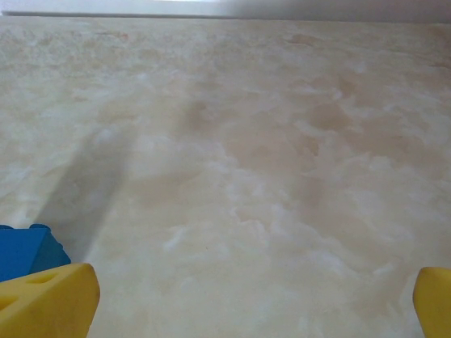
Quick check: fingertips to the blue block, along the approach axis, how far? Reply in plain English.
The axial distance from the jaws to the blue block is 0.036 m.

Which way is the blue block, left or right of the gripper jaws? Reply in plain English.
The side of the gripper that the blue block is on is the left.

